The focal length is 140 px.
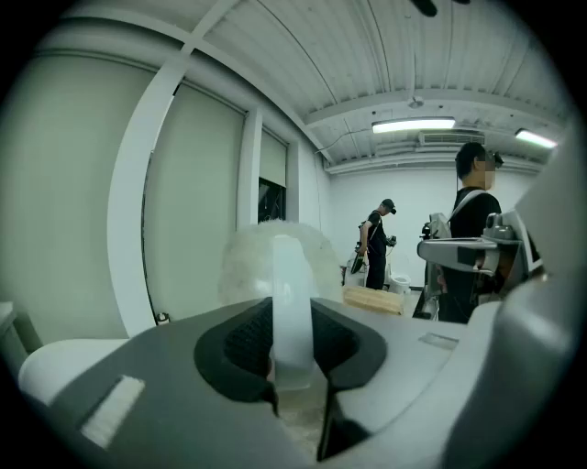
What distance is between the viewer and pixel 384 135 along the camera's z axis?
1926 millimetres

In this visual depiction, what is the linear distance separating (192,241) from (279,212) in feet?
4.333

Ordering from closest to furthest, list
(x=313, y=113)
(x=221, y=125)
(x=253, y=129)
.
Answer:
(x=221, y=125)
(x=253, y=129)
(x=313, y=113)

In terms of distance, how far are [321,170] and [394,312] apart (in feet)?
8.793

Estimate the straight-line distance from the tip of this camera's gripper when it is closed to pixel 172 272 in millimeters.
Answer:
1164

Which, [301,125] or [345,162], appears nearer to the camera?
[301,125]

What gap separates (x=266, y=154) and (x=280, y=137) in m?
0.458

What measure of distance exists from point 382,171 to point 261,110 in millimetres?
2685

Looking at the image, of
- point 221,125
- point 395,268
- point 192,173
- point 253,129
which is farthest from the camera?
point 395,268

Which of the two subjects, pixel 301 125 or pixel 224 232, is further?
pixel 301 125

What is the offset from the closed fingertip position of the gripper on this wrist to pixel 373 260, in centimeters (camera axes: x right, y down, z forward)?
(113.8, 34.2, 160.4)

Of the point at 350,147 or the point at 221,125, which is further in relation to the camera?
the point at 350,147

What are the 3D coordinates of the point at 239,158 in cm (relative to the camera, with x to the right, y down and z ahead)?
(-53.3, -77.2, 130.8)

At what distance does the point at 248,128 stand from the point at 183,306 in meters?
1.819

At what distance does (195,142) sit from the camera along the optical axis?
3.016ft

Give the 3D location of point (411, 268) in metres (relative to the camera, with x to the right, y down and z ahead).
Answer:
(2.495, 0.764, 2.268)

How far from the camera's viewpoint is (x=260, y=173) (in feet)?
5.248

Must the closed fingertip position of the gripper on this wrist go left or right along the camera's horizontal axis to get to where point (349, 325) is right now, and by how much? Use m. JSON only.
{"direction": "right", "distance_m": 0.021}

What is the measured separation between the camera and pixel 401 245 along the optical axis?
7.879 ft

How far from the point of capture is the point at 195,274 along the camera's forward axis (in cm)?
96.9

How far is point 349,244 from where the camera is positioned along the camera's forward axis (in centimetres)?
292.2

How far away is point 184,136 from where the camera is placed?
830 millimetres

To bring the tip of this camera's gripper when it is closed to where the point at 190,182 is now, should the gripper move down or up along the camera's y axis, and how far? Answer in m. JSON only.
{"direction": "up", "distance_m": 0.449}

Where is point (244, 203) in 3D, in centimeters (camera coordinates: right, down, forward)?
(-43.7, -26.9, 126.0)

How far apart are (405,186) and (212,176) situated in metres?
3.398

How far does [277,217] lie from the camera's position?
2.087 m

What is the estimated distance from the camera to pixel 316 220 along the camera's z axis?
7.963 feet
